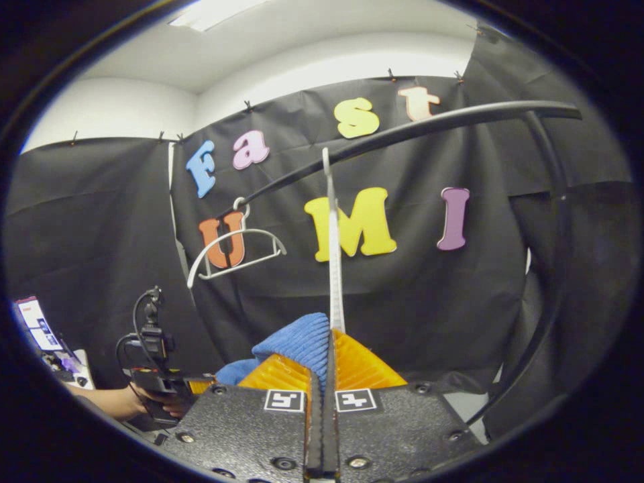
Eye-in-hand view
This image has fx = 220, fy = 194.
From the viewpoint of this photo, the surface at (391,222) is 0.885 m away.
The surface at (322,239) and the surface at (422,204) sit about 0.480 m from each other.
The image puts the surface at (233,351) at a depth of 0.963 m.
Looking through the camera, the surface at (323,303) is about 0.997 m away.
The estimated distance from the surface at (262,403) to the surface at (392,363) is 1.292 m.
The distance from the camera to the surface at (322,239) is 0.971 m.
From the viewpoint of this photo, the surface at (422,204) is 0.838 m away.
